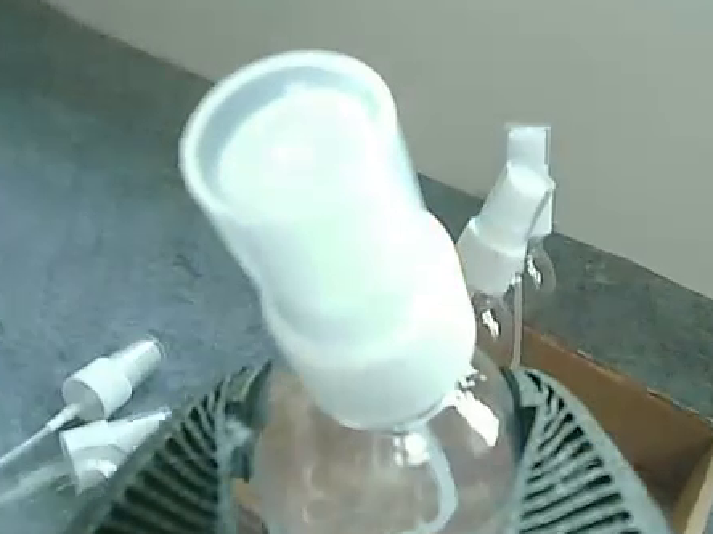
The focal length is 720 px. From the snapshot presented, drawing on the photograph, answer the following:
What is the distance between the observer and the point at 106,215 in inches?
16.93

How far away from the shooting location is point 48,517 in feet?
0.910

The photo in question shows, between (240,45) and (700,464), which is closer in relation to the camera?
(700,464)

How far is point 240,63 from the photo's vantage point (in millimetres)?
574

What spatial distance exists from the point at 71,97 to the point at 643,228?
1.350ft

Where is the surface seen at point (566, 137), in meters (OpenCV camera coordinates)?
(0.133, -0.083, 0.451)

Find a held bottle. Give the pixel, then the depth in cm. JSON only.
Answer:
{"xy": [360, 499], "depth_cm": 10.5}

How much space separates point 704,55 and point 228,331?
296mm

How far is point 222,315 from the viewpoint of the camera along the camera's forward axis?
37.5cm

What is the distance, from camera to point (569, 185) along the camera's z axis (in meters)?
0.464

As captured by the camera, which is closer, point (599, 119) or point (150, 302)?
point (150, 302)

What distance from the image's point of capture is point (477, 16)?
45.0 centimetres

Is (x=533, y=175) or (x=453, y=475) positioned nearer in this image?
(x=453, y=475)

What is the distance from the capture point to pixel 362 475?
10.4cm

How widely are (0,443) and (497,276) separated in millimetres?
208

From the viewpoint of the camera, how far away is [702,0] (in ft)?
1.230

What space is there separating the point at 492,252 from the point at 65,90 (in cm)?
42.5

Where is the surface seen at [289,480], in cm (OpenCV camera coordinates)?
(-1.0, 3.1, 10.7)
